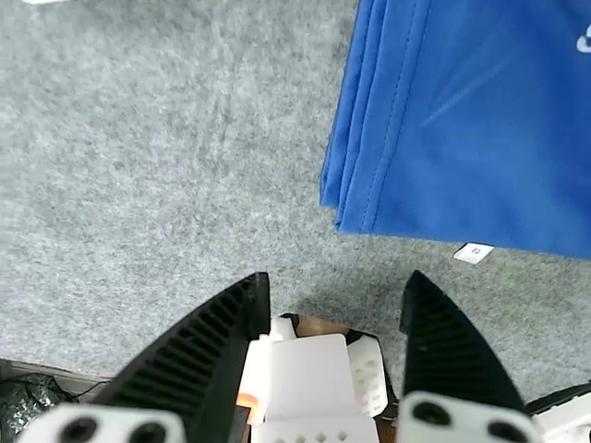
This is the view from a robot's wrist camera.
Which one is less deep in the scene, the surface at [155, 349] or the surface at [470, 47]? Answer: The surface at [155, 349] is closer to the camera.
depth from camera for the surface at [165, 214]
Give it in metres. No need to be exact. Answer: 0.21 meters from the camera.
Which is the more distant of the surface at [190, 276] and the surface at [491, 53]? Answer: The surface at [190, 276] is farther.
